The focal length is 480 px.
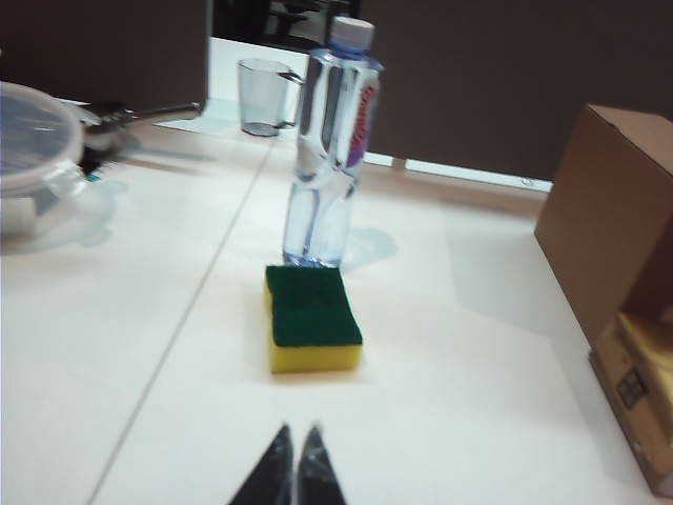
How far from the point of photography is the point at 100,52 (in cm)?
66.0

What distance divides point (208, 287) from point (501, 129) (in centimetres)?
49.4

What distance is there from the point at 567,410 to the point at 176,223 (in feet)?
1.367

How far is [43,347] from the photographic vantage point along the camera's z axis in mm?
350

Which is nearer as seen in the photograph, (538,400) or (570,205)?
(538,400)

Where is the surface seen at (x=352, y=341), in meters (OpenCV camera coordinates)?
(0.006, 0.067, 0.365)

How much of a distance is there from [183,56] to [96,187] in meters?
0.230

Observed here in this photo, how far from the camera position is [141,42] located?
65.1 centimetres

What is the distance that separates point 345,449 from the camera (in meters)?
0.318

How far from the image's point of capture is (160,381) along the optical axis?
342 mm

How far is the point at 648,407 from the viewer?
1.137ft

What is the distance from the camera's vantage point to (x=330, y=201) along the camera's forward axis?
43.4cm

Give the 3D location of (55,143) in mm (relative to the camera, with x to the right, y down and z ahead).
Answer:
(-279, -106, 461)

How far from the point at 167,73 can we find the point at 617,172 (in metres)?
0.579

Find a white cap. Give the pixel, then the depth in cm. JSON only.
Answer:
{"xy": [352, 34], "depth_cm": 36.6}

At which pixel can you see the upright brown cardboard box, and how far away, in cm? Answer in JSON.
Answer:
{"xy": [610, 226], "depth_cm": 45.3}

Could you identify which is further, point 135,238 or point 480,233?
point 480,233

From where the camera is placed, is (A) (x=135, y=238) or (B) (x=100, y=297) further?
(A) (x=135, y=238)

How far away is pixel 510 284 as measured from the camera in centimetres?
52.6
